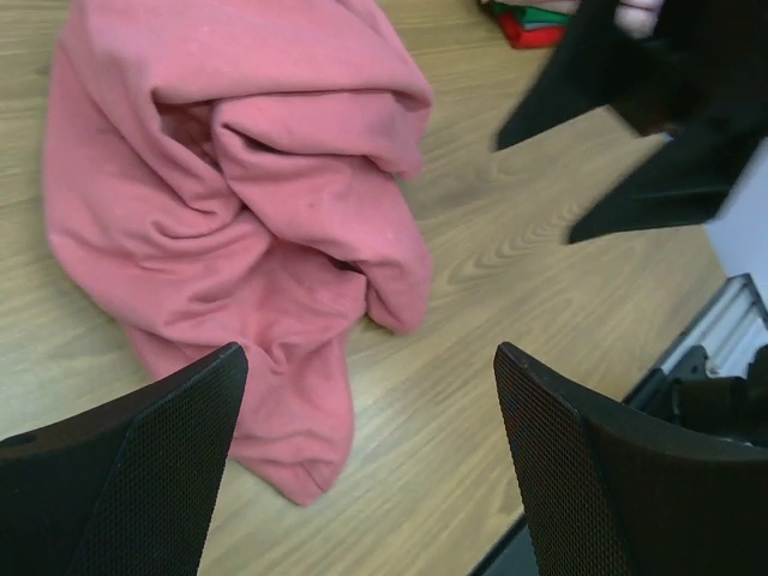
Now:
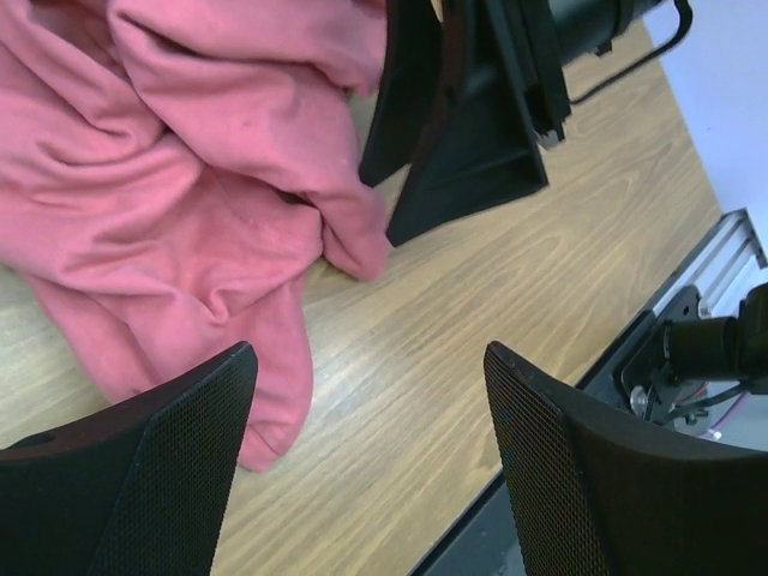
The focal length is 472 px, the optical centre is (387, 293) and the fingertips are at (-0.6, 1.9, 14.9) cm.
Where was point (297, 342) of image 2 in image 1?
[342, 389]
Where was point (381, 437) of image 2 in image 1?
[410, 480]
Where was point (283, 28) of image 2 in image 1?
[345, 130]
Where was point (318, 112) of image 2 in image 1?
[368, 194]
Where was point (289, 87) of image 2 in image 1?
[346, 174]
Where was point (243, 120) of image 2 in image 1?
[308, 202]
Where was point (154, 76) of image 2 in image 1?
[242, 168]
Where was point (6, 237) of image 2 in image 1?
[120, 296]
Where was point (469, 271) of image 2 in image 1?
[490, 329]
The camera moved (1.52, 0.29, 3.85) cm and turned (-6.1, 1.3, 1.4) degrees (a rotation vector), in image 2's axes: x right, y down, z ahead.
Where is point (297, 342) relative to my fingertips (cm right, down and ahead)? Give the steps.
In image 1: (342, 389)
Lens distortion: small
With the camera's turn undone = (342, 389) rotated by (6.1, -1.3, -1.4) degrees = (334, 339)
Disparity in x = 334 − 297 = 37 px
Pixels from centre = 334 − 387 = -53 px
Depth = (focal length × move right − pixels from centre × move ahead) ÷ disparity = (472 × 1.52 − (-53) × 3.85) ÷ 37 = (717.44 − (-204.05)) ÷ 37 = 921.49 ÷ 37 = 24.9 cm
Right of the camera = (x − centre x) × depth ÷ focal length = (297 − 387) × 24.9 ÷ 472 = -4.7 cm
Down from the camera = (y − centre y) × depth ÷ focal length = (342 − 293) × 24.9 ÷ 472 = 2.6 cm
Offset = (right, down, depth) − fingertips = (-4.7, 2.6, 24.9) − (-0.6, 1.9, 14.9) = (-4.1, 0.7, 10.0) cm
Between the fingers? no
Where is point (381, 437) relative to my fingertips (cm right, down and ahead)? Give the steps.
In image 1: (410, 480)
Lens distortion: small, but there's too little parallax to triangulate reliably
Depth by eye ≈ 29.0 cm
Right of the camera = (x − centre x) × depth ÷ focal length = (381 − 387) × 29.0 ÷ 472 = -0.4 cm
Down from the camera = (y − centre y) × depth ÷ focal length = (437 − 293) × 29.0 ÷ 472 = 8.8 cm
Offset = (right, down, depth) − fingertips = (-0.4, 8.8, 29.0) − (-0.6, 1.9, 14.9) = (0.2, 6.9, 14.1) cm
Between the fingers? no
